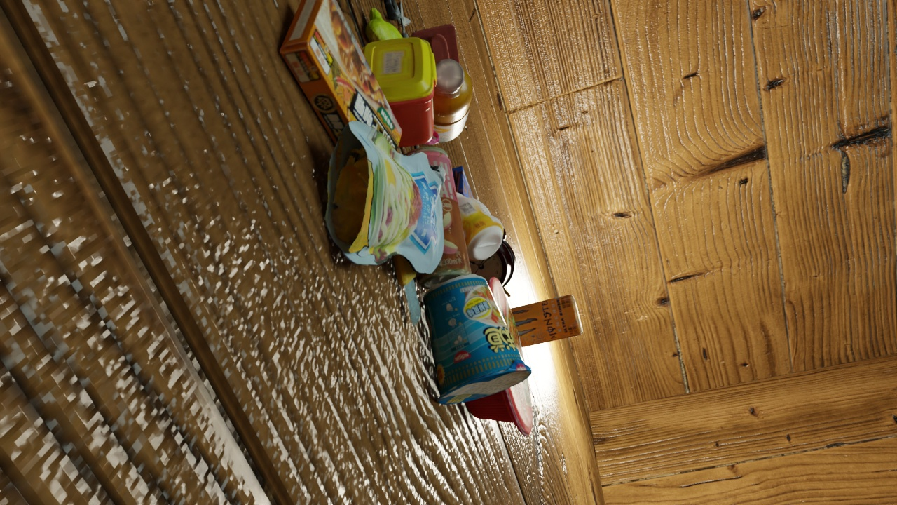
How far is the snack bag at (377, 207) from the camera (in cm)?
54.9
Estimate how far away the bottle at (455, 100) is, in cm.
79.5
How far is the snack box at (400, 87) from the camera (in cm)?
63.8
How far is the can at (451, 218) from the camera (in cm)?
69.2
